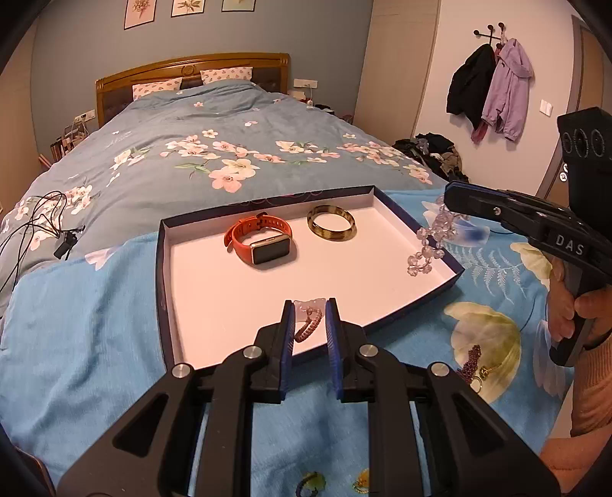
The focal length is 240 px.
Input: what is distance of the spot at pixel [306, 112] to the camera
Output: around 1.21 meters
Input: what is distance of the spot at pixel [260, 96] to the camera
Output: around 1.46 meters
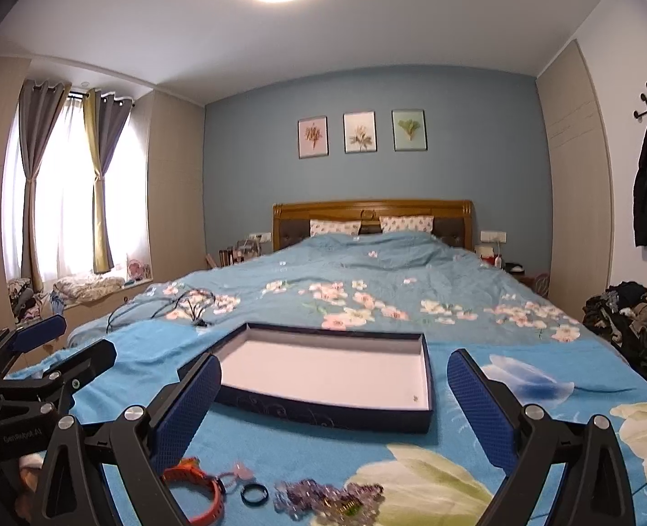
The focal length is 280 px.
Input: what is distance of the spot at pixel [293, 364] to the camera
Output: around 0.38 meters
Input: what is distance of the spot at pixel [306, 252] to the camera
Output: around 1.97 meters
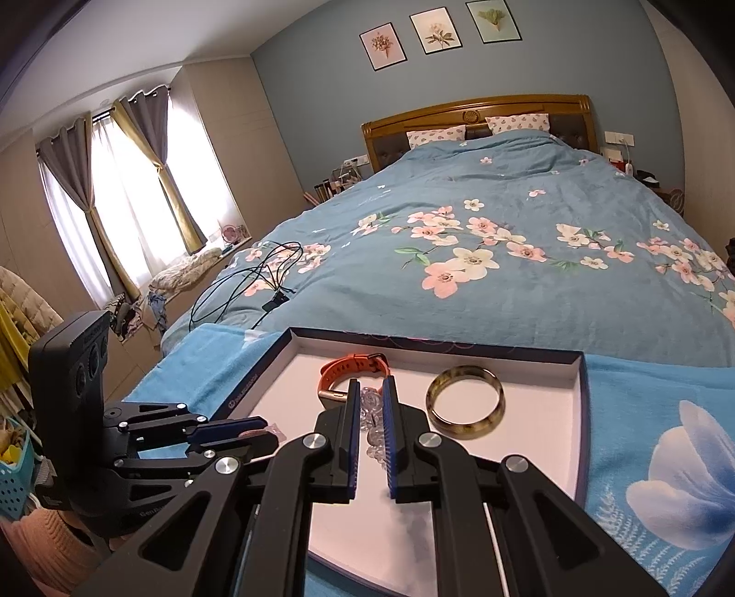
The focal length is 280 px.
Input: what is distance of the spot at pixel [583, 334] to the camera
Output: around 0.29 meters
Input: what is distance of the spot at pixel [193, 161] to the camera
Output: around 1.90 meters
